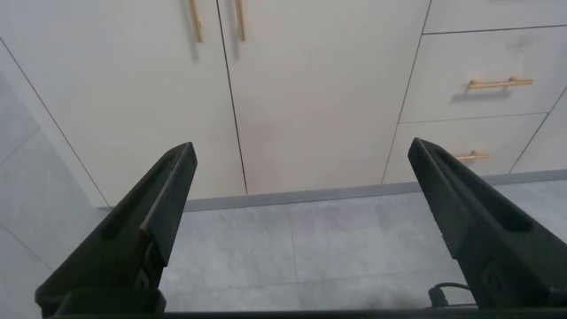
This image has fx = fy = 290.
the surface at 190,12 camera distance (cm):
48.8
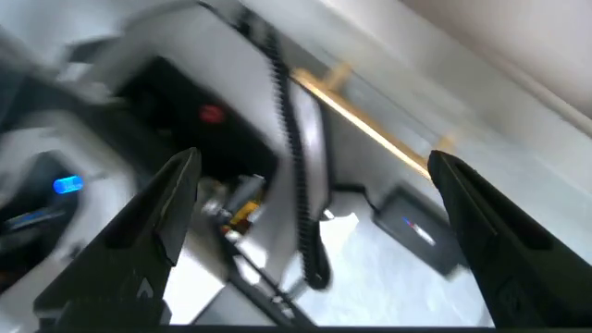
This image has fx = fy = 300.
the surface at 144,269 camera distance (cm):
7.7
